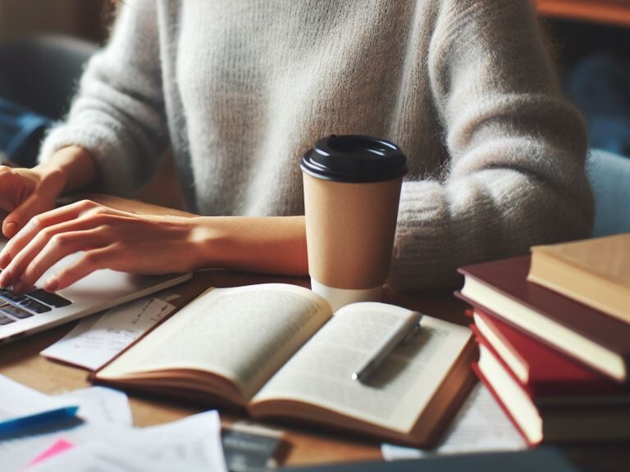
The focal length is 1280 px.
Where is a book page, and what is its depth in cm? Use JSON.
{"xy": [230, 334], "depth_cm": 97.7}
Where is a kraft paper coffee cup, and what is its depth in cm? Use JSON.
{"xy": [351, 214], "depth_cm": 102.5}
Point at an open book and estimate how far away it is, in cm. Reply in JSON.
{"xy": [303, 361], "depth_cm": 94.9}
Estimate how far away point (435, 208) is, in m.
1.122
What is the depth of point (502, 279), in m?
0.947
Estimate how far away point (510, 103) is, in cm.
114.8
